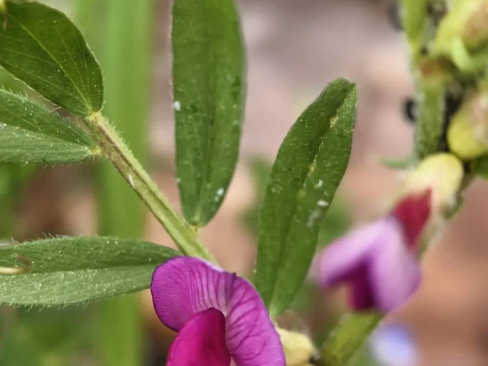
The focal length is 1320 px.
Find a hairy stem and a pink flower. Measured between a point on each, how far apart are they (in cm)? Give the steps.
Hairy stem: at (148, 190), depth: about 10.9 cm
Pink flower: at (216, 328), depth: about 10.0 cm
Offset in the image plane: about 1.2 cm
Depth offset = 10.9 - 10.0 = 0.9 cm
Distance = sqrt(offset in the image plane^2 + depth offset^2) = sqrt(1.2^2 + 0.9^2) = 1.5 cm
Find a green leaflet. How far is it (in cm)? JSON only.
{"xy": [204, 85], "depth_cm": 11.4}
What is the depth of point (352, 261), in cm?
10.2
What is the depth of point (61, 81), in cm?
10.5
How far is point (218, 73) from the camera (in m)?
0.113
